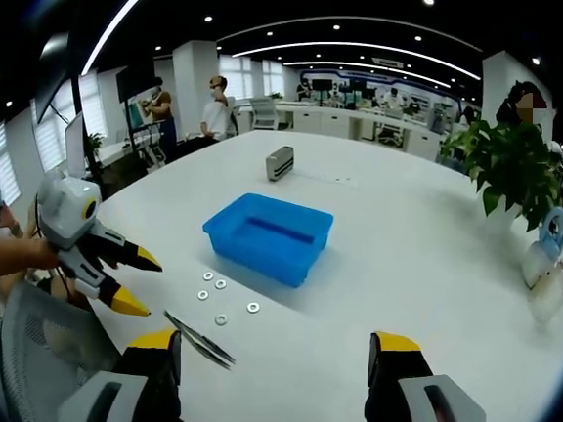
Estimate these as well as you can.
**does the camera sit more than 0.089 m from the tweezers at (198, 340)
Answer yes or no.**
yes

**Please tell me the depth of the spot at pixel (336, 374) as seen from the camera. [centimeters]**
15.8

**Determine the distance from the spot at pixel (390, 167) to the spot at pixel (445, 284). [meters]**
0.516

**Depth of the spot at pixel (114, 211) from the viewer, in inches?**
18.2

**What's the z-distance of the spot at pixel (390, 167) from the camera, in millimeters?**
660

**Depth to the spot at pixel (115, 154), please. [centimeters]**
147.2

